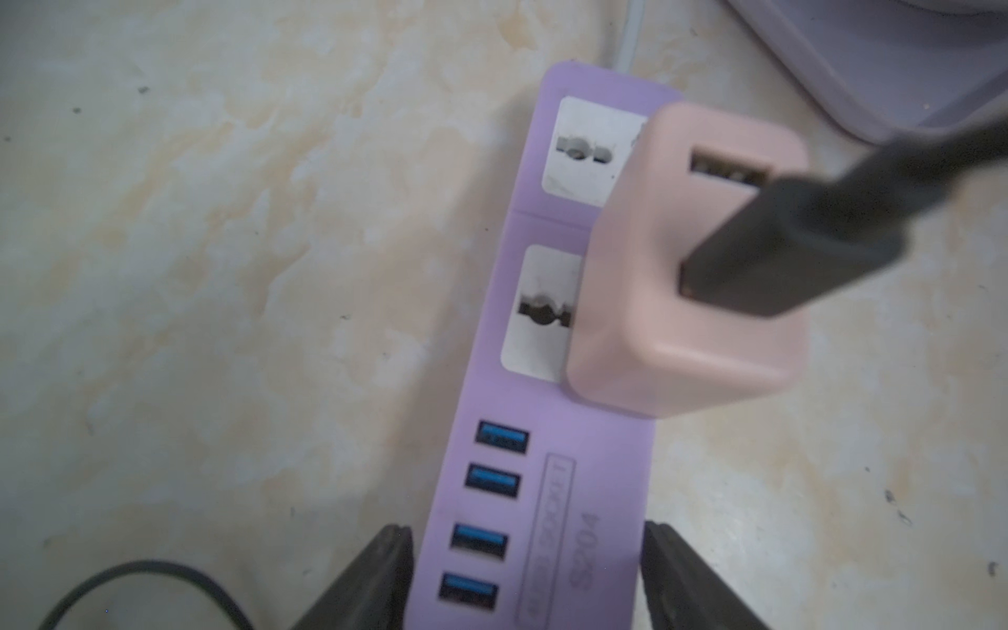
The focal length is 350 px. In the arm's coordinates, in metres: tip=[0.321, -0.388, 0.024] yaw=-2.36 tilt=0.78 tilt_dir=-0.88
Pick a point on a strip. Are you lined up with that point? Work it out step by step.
Strip: at (599, 479)
Where the gripper would land if lowered straight down: (509, 521)
Offset right in the image ≈ 0.019 m
Offset up in the image ≈ 0.011 m
Image right, in the arm's axes = (cos(yaw), sin(yaw)) = (cos(-2.36), sin(-2.36)) = (-0.710, -0.704)
Image up, in the arm's axes = (-sin(yaw), cos(yaw)) = (0.704, -0.710)
Move = offset right · image right + offset up · image up = 0.019 · (-0.710, -0.704) + 0.011 · (0.704, -0.710) = (-0.006, -0.021) m
Goal = tip + move = (0.321, -0.388) + (-0.006, -0.021) = (0.315, -0.409) m
Length of the move = √((-0.006)² + (-0.021)²) = 0.022 m
Lined up (within 0.02 m)? 0.022 ≥ 0.02, so no
